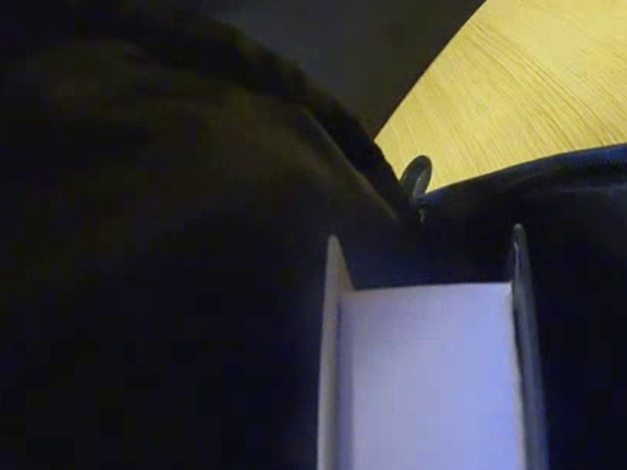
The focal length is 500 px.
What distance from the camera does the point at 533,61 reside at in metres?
0.344

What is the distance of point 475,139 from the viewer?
0.388m

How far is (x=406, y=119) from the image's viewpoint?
508mm

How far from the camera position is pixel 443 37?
1.528ft

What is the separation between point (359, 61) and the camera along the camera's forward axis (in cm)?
47.7

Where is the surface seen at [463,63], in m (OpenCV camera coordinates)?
(0.130, -0.197, 0.438)

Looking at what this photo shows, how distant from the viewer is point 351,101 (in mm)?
518

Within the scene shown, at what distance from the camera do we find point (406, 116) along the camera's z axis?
51.0 centimetres

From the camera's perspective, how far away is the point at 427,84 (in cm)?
49.0

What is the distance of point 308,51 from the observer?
0.449 metres
